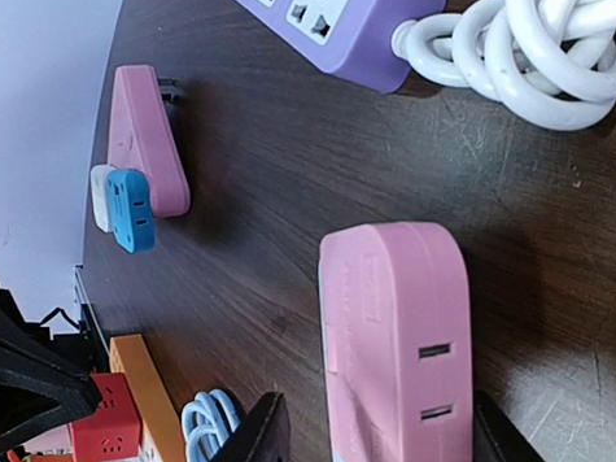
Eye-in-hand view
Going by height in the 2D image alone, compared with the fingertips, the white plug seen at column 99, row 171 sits higher.
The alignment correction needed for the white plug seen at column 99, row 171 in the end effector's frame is 23.5 cm left and 4.1 cm down.
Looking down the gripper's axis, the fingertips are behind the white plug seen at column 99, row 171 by 24.5 cm.
